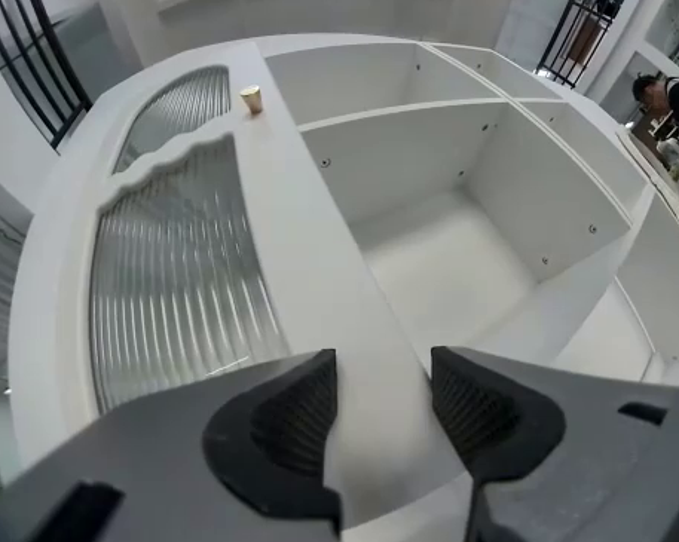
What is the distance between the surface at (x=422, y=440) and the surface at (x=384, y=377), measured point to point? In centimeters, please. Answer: 4
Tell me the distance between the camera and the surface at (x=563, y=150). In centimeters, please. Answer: 21
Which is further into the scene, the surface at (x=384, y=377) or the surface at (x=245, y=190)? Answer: surface at (x=245, y=190)
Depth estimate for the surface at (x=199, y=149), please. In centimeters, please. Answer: 16
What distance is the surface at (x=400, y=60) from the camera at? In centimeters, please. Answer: 41
